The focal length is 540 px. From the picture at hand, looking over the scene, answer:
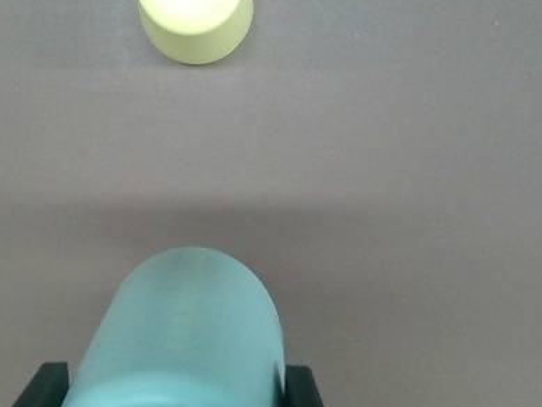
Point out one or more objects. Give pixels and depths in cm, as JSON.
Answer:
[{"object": "mint cup", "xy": [172, 393], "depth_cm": 11.4}]

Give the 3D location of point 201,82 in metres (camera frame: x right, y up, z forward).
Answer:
(-0.048, 0.082, 0.362)

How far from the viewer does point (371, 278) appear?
39.7 cm

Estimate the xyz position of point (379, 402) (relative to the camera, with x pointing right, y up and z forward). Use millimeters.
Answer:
(80, -149, 416)

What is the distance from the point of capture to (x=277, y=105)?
0.369 metres

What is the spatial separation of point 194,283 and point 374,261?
248 millimetres

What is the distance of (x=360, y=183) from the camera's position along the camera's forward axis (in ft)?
1.260

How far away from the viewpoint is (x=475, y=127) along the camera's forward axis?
1.260 ft

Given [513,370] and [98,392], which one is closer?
[98,392]

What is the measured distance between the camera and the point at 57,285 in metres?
0.377

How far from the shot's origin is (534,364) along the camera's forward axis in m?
0.421

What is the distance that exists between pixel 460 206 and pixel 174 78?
0.218 meters

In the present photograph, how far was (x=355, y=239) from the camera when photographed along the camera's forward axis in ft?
1.283

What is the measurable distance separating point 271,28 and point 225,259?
218 mm

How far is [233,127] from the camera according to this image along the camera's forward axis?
36.9 centimetres

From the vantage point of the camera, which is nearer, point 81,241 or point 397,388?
point 81,241

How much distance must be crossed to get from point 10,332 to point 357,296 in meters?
0.255

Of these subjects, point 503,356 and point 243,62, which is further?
point 503,356
